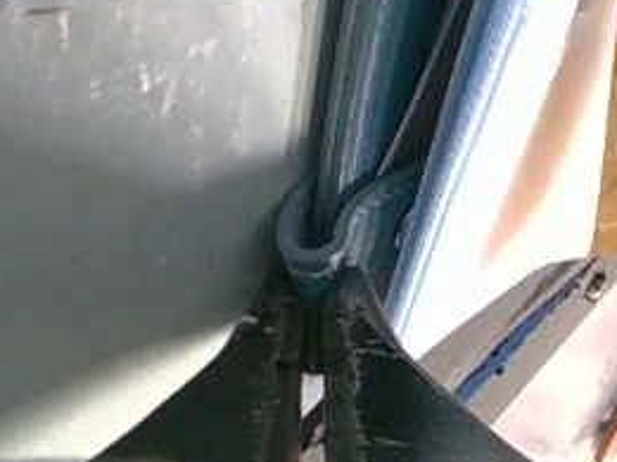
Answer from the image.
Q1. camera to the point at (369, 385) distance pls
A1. 3.8 inches from the camera.

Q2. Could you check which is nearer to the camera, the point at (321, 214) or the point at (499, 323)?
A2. the point at (321, 214)

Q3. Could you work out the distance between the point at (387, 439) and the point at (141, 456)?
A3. Close to 0.8 inches.

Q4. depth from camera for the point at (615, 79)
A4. It's 6.7 inches away.

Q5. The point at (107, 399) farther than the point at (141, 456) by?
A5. Estimated 1.8 inches.

